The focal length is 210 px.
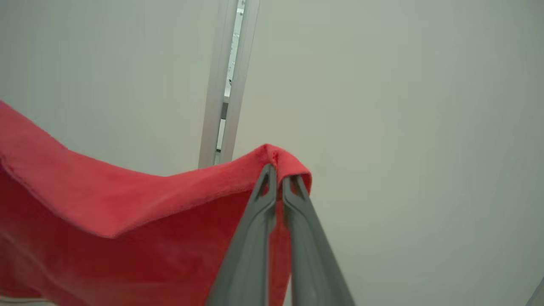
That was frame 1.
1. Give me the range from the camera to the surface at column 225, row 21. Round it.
Around 48 cm.
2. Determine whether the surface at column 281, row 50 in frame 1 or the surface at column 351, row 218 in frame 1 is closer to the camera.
The surface at column 281, row 50 in frame 1.
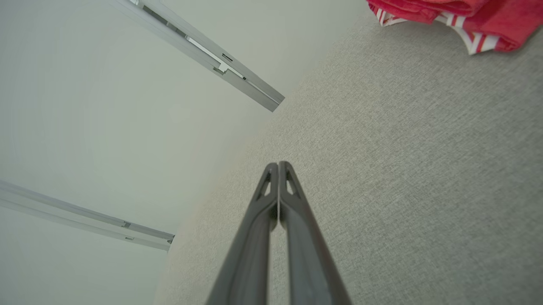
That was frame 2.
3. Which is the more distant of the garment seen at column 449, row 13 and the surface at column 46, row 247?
The surface at column 46, row 247.
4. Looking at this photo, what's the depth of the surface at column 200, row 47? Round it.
Around 65 cm.
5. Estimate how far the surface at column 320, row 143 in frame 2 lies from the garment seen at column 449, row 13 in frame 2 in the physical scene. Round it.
Around 16 cm.
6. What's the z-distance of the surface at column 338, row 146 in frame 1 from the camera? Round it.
Around 53 cm.
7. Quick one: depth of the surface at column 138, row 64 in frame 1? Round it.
Around 51 cm.
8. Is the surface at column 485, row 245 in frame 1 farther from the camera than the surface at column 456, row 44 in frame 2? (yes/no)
Yes.
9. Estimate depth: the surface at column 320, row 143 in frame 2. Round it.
Around 25 cm.
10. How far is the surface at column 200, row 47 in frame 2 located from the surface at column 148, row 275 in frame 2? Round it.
Around 117 cm.
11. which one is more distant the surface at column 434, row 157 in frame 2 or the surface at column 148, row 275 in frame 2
The surface at column 148, row 275 in frame 2.
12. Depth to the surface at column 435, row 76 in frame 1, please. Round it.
Around 49 cm.
